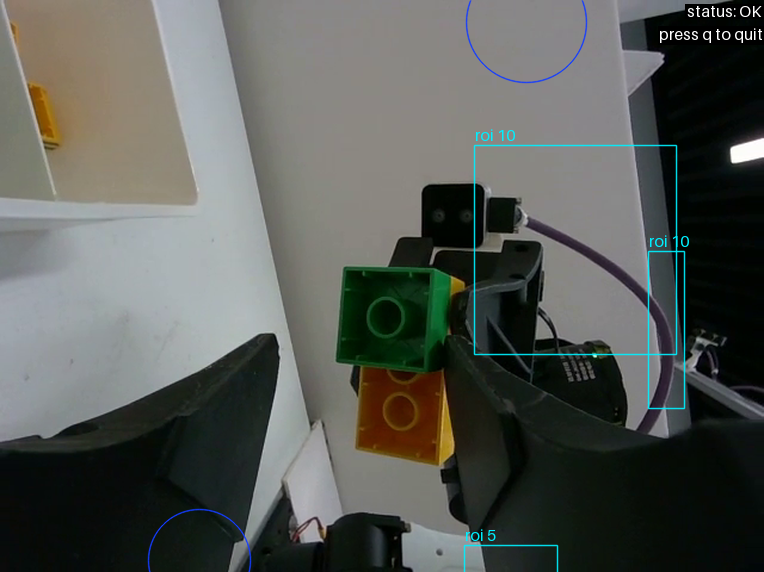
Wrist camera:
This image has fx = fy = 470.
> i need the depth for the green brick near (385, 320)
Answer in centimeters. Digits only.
15.8
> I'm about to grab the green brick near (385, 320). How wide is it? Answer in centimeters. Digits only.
3.7
